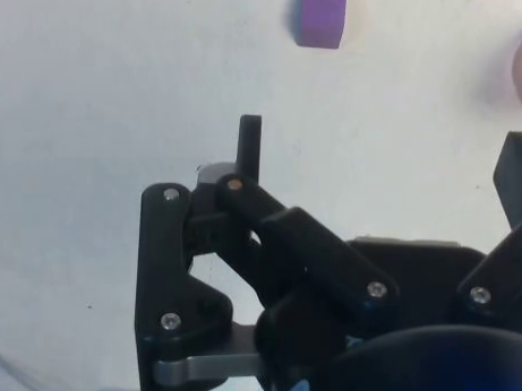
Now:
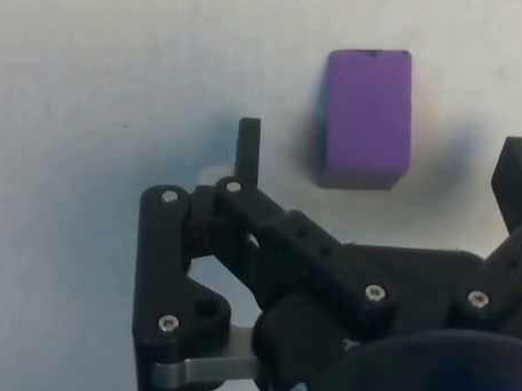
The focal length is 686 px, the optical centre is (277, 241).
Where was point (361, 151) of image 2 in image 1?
[319, 19]
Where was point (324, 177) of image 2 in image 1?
[300, 36]
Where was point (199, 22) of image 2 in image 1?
out of view
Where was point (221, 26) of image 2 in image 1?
out of view
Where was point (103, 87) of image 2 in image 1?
out of view
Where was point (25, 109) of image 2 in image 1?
out of view
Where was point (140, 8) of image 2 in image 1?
out of view
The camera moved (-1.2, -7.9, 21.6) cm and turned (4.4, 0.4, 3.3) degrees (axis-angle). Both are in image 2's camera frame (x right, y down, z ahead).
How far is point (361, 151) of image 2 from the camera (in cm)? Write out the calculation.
In image 1: (319, 19)
Lens distortion: small
Without the rotation = (319, 19) rotated by (-4.4, -0.4, -3.3) degrees = (302, 74)
Parallax in y = 74 - 151 = -77 px
Pixels from centre = 74 - 241 = -167 px
Depth = (focal length * move down - pixels from centre * move ahead) / parallax = (686 * (-7.9) - (-167) * 21.6) / (-77) = (-5419.4 - (-3607.2)) / (-77) = -1812.2 / (-77) = 23.5 cm
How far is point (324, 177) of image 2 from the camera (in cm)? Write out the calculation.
In image 1: (300, 36)
Lens distortion: small
Without the rotation = (300, 36) rotated by (-4.4, -0.4, -3.3) degrees = (285, 91)
Parallax in y = 91 - 177 = -86 px
Pixels from centre = 91 - 241 = -150 px
Depth = (focal length * move down - pixels from centre * move ahead) / parallax = (686 * (-7.9) - (-150) * 21.6) / (-86) = (-5419.4 - (-3240)) / (-86) = -2179.4 / (-86) = 25.3 cm
